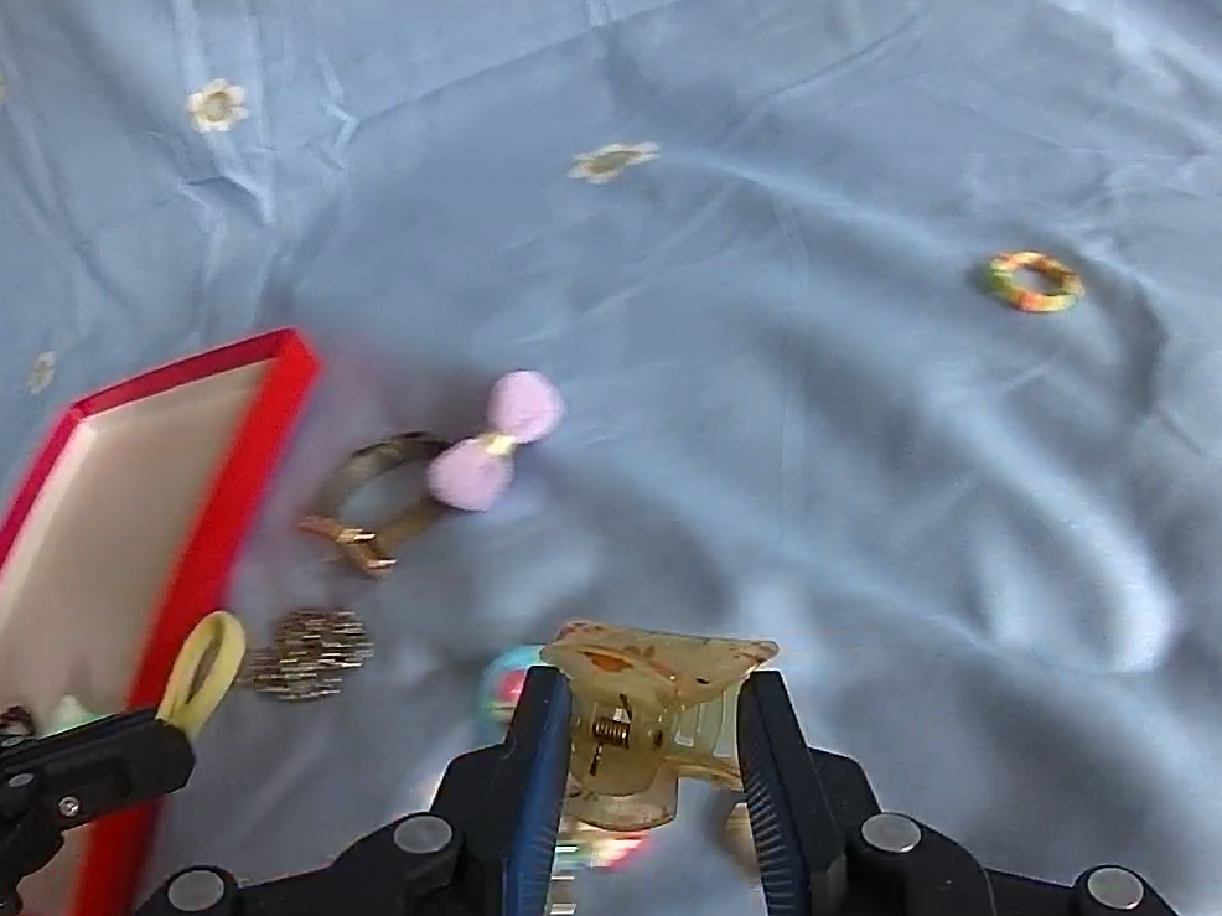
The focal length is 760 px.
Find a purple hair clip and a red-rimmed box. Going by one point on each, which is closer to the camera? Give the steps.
Purple hair clip: pixel (469, 479), depth ≈ 23.4 cm
Red-rimmed box: pixel (118, 541), depth ≈ 32.0 cm
Compare the depths: 23.4 < 32.0
Answer: purple hair clip
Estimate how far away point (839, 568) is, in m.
0.19
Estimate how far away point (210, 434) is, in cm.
34.7
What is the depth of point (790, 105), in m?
0.33
